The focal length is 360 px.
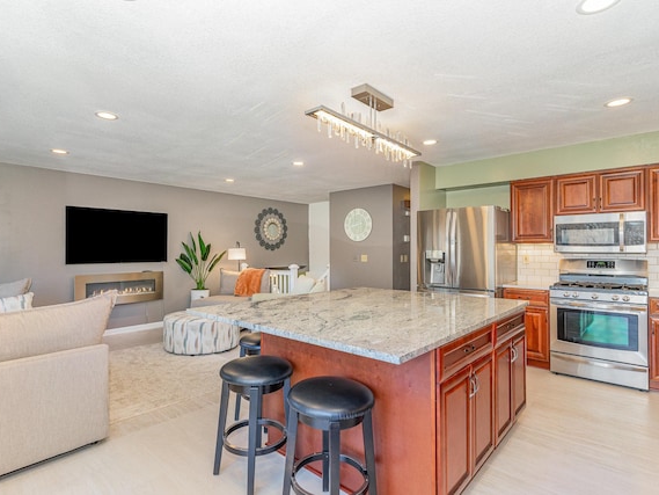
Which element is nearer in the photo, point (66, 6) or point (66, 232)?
point (66, 6)

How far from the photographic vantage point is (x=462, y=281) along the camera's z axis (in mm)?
4260

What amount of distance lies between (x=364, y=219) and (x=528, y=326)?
3.37m

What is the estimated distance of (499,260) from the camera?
4.17 m

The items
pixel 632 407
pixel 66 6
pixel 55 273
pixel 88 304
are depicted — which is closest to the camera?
pixel 66 6

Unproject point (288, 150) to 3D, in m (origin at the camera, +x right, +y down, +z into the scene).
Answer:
(-0.45, -1.08, 4.02)

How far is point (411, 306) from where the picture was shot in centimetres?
250

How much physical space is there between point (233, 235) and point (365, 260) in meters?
2.60

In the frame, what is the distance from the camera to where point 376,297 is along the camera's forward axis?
9.83 ft

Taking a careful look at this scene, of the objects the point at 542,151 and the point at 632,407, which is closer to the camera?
the point at 632,407

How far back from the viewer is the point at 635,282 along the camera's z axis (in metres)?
3.75

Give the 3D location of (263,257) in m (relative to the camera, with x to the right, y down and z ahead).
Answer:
(-1.41, 0.22, 7.68)

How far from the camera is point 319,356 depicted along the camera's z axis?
2.09 m

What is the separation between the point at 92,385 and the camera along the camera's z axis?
7.73 ft

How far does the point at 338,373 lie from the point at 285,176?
3.94m

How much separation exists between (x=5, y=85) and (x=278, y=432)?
295 centimetres

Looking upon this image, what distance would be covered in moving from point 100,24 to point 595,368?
15.4 ft

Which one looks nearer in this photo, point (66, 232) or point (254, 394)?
point (254, 394)

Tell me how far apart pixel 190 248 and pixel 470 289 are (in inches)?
182

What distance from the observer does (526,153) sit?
167 inches

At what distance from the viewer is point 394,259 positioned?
643cm

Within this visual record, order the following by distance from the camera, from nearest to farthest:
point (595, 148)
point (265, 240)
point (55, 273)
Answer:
point (595, 148)
point (55, 273)
point (265, 240)

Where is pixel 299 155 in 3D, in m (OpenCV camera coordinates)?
(-0.36, -1.08, 4.28)
